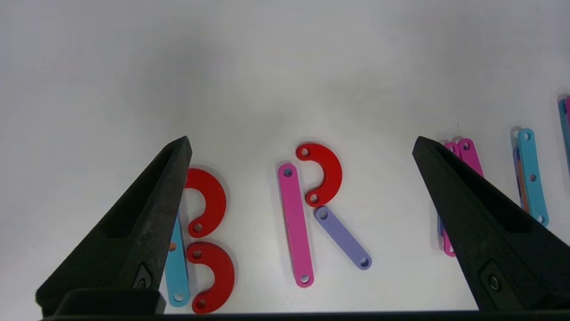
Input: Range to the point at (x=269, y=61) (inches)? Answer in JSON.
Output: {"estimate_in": 12.2}
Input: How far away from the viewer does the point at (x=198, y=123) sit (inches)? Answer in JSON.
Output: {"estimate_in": 11.7}
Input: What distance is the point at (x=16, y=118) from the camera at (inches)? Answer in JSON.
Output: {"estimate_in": 10.9}
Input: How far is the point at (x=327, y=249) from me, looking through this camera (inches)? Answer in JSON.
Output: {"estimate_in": 12.3}
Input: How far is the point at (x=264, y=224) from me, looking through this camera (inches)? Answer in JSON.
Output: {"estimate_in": 12.0}
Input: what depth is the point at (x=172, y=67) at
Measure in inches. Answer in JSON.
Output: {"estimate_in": 11.7}
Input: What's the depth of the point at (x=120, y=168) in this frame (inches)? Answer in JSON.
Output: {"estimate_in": 11.3}
